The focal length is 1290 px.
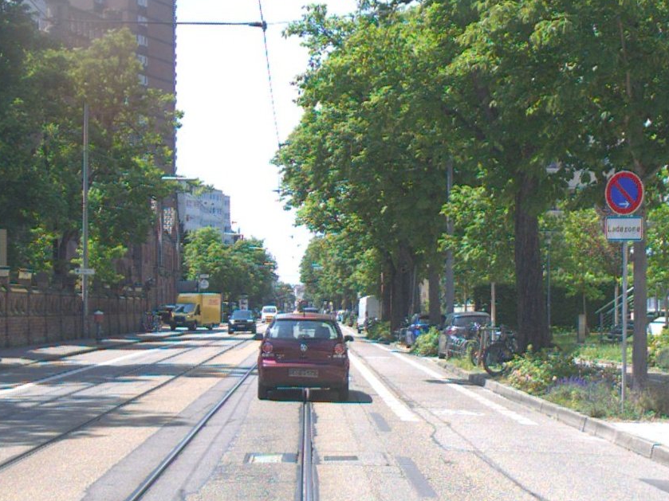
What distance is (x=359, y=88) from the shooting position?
30.3 meters

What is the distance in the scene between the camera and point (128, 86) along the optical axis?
69762 mm

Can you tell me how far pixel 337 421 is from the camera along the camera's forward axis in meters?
17.8

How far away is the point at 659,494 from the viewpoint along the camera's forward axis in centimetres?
1125

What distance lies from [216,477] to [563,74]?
9.56 metres

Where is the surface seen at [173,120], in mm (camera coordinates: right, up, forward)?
(-8862, 6820, 71263)

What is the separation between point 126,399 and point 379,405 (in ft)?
15.1

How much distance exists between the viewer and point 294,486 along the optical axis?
11215mm

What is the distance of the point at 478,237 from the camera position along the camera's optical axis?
35.1m

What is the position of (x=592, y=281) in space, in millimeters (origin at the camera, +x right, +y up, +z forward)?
(14480, -1681, 72234)

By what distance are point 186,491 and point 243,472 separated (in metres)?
1.31

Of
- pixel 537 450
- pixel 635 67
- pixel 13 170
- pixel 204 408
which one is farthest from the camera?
pixel 13 170

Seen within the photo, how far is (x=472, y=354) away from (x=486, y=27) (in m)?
15.6

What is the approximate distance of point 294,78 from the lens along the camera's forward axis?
30152 millimetres

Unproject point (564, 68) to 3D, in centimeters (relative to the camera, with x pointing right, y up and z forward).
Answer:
(363, 276, 2053)

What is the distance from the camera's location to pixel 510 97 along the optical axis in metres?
22.6

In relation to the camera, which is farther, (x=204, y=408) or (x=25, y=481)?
(x=204, y=408)

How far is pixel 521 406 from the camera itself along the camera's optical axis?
21.7m

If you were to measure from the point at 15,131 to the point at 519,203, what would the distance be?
3216 cm

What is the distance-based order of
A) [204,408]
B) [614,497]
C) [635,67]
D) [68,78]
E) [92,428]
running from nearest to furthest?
[614,497], [92,428], [635,67], [204,408], [68,78]

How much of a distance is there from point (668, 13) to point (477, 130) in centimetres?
971

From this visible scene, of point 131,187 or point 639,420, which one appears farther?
point 131,187

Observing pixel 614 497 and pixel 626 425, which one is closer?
pixel 614 497
